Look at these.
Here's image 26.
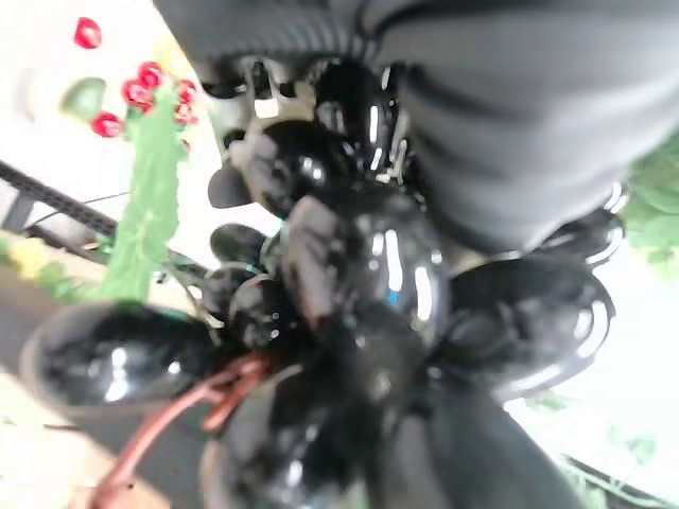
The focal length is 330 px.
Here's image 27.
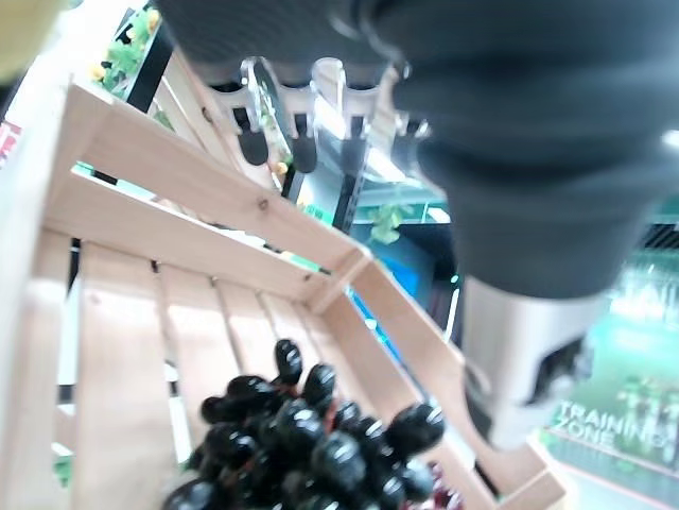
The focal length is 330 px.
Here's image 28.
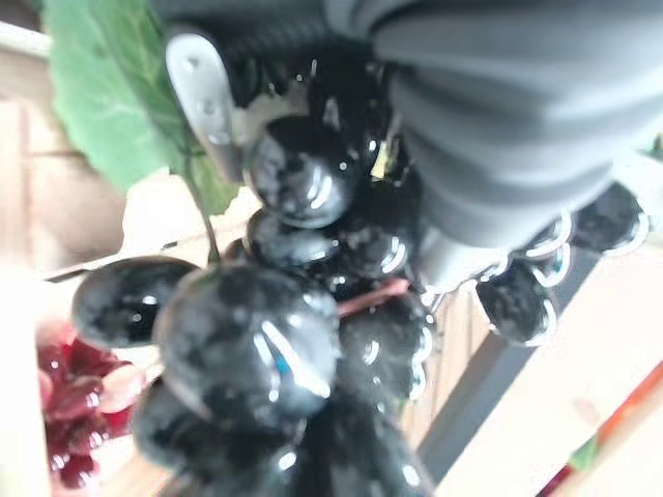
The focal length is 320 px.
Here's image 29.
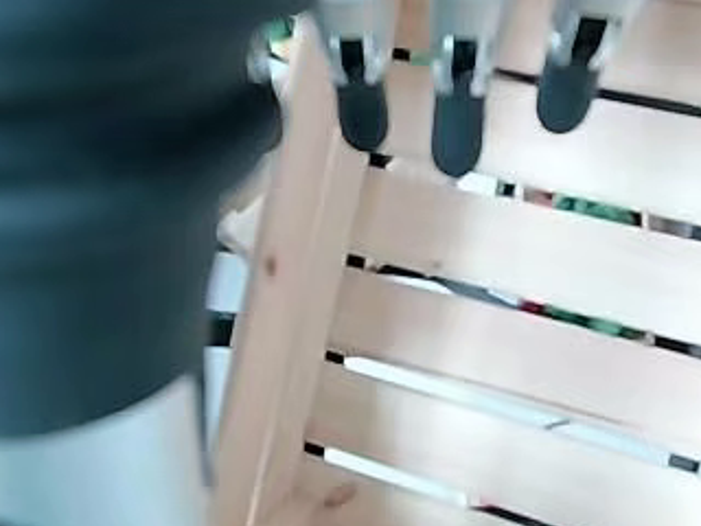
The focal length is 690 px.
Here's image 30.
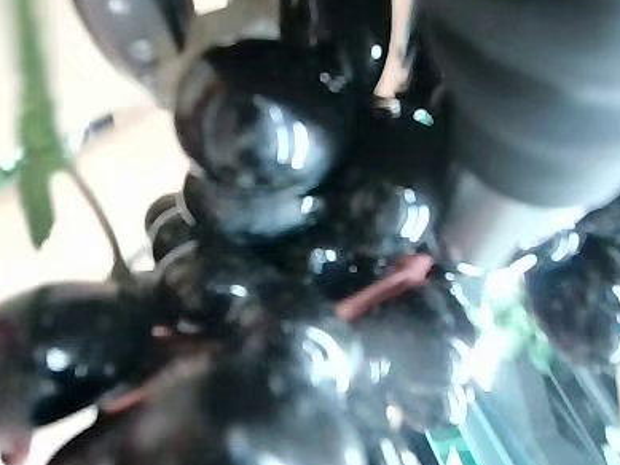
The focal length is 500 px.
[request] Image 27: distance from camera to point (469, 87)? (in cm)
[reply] about 5.1cm
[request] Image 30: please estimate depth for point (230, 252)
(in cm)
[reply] about 8.5cm
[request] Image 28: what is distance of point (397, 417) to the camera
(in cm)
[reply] about 6.7cm
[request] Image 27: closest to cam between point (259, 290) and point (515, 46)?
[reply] point (515, 46)
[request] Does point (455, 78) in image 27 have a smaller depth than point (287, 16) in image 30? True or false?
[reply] true
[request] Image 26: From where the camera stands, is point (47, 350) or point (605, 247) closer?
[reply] point (47, 350)
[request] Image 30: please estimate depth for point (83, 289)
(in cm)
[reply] about 8.2cm
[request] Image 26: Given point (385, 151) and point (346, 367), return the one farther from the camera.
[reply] point (385, 151)
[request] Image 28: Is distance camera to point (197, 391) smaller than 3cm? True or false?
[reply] false
